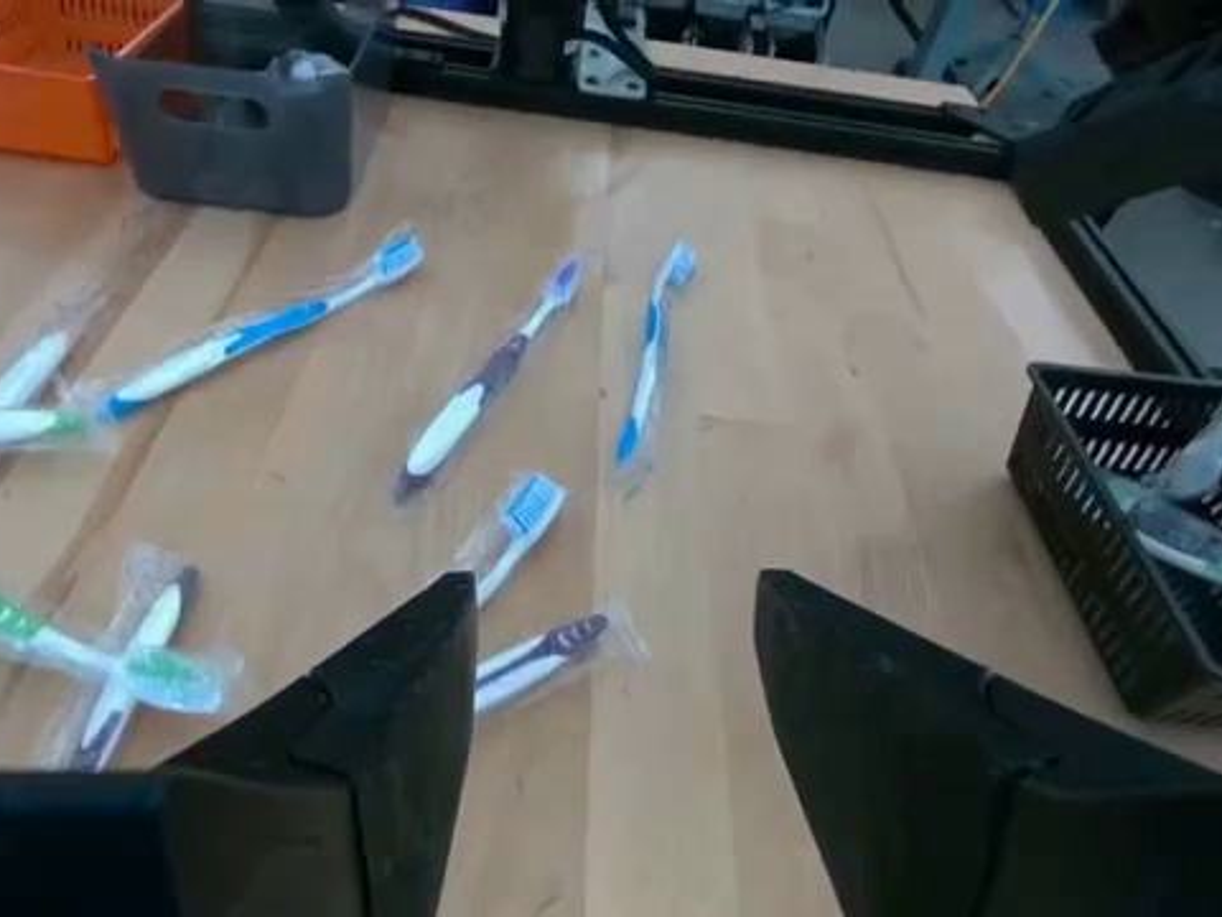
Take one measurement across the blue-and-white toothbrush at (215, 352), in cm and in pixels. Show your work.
True size ≈ 18.2 cm
Edges: (99, 415), (421, 244)
Apparent size = √((421 - 99)² + (415 - 244)²) = 365 px
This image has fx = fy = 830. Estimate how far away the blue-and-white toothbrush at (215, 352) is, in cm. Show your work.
Distance = focal length · true size / apparent size = 830 · 18.2 / 365 = 41.4 cm
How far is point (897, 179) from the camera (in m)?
0.59
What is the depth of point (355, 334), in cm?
40.5
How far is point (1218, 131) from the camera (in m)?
0.18
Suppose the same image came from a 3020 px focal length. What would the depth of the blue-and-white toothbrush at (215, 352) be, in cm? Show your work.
Distance = focal length · true size / apparent size = 3020 · 18.2 / 365 = 150.6 cm
